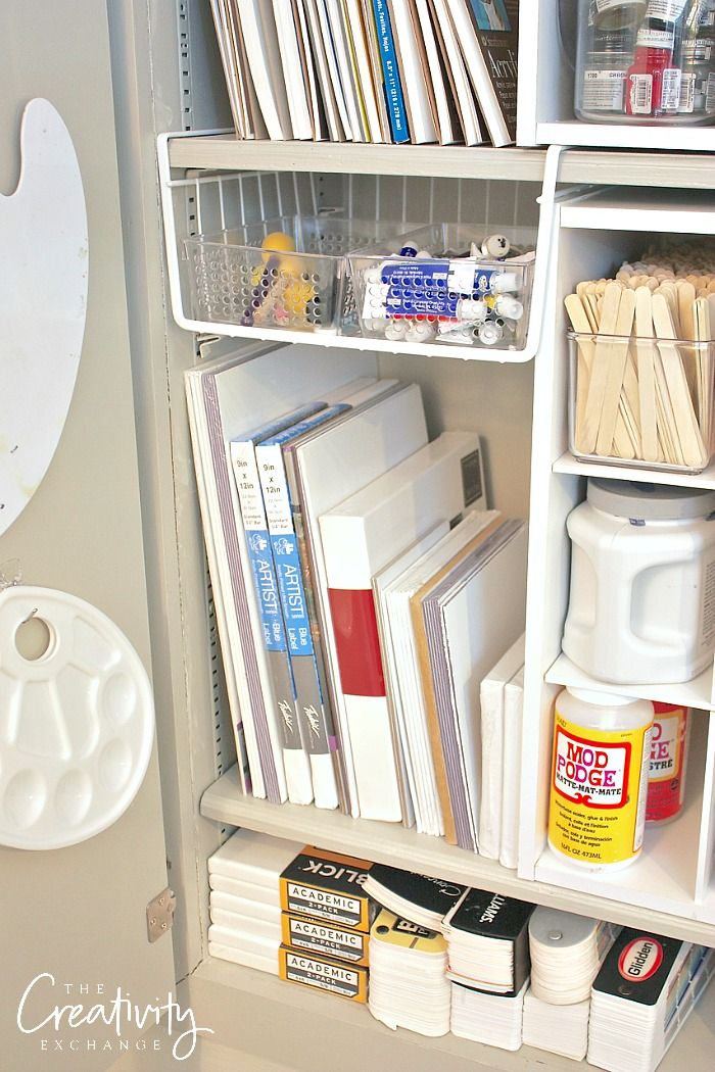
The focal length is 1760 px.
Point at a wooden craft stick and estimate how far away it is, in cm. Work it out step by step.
Location: (676, 386)
Endpoints: (655, 294), (696, 466)
Size in pixels = √((696 − 655)² + (466 − 294)²) = 177 px
Real size ≈ 15.0 cm
Distance from the camera = focal length × real size ÷ size in pixels = 1760 × 15.0 ÷ 177 = 149.2 cm
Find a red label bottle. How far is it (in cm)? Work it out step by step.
Location: (653, 71)
Endpoints: (650, 114), (658, 18)
Size in pixels = √((658 − 650)² + (114 − 18)²) = 96 px
Real size ≈ 8.0 cm
Distance from the camera = focal length × real size ÷ size in pixels = 1760 × 8.0 ÷ 96 = 146.7 cm
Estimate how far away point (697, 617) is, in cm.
160.8
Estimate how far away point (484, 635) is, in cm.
177.1
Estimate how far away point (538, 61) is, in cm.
147.8
